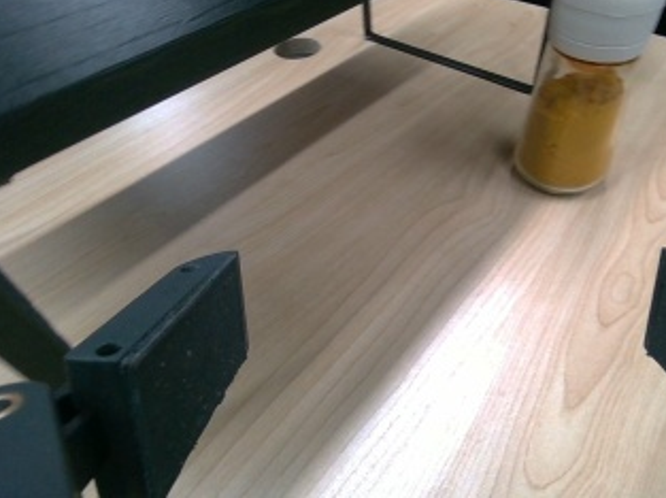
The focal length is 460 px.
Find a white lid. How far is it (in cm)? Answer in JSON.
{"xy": [603, 18], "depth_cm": 35.7}
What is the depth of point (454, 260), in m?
0.40
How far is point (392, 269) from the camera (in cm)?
39.6
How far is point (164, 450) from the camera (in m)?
0.07
